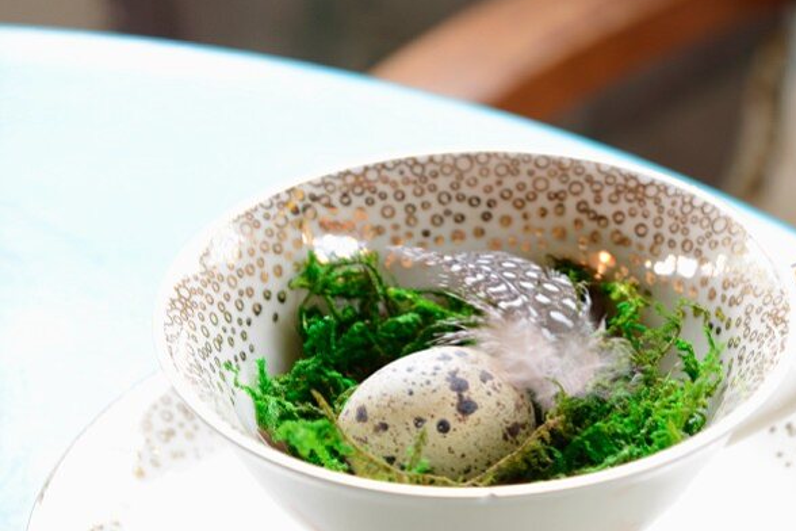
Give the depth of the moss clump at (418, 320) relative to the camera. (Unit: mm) 401
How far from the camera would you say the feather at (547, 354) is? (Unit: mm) 388
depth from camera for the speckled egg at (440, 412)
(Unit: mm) 370
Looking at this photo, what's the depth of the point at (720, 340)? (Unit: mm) 385
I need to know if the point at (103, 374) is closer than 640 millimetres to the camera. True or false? true
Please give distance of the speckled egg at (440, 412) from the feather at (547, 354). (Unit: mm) 26
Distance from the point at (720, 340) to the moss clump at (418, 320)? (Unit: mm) 52
